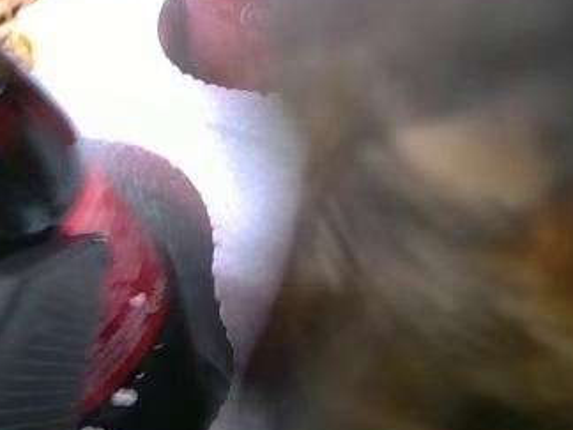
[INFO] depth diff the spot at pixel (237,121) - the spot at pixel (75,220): 52 millimeters.
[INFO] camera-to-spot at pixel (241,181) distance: 144 millimeters.
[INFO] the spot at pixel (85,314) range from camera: 90 millimeters.
